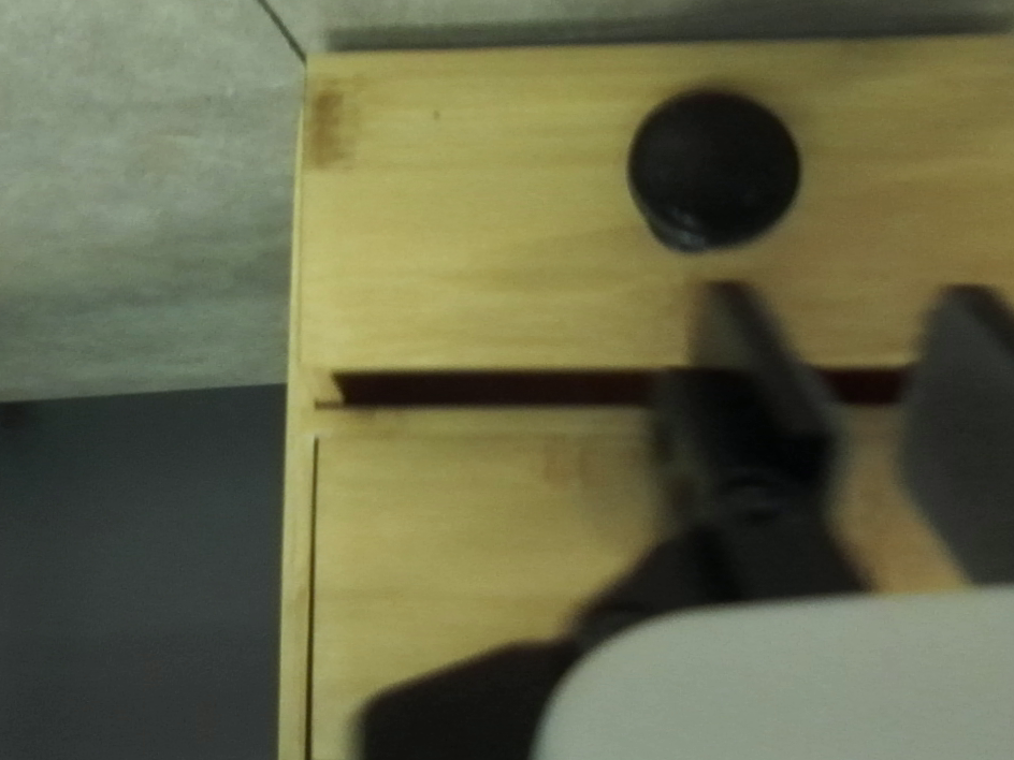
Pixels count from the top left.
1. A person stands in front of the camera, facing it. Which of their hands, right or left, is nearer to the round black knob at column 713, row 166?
left
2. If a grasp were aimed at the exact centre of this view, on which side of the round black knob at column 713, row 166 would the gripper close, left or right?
left
